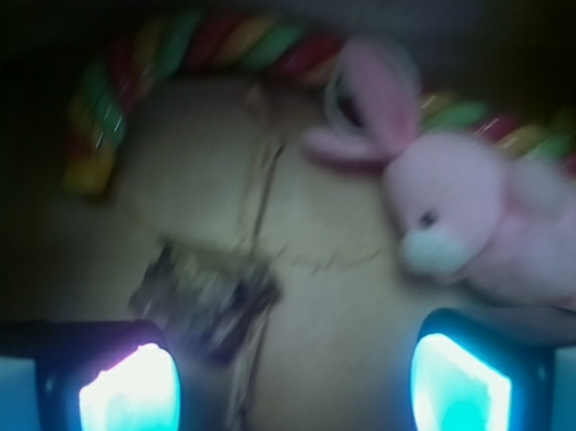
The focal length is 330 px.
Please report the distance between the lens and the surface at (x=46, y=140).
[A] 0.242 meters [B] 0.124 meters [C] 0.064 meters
[B] 0.124 meters
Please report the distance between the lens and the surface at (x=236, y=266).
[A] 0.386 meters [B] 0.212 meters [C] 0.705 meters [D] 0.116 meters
[D] 0.116 meters
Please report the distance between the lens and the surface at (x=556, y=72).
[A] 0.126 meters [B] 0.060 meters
[A] 0.126 meters
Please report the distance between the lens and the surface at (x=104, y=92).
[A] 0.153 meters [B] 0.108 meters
[B] 0.108 meters
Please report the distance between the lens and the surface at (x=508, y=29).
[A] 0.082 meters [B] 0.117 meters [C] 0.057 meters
[B] 0.117 meters
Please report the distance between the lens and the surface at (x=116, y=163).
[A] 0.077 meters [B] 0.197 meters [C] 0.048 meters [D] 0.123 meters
[D] 0.123 meters
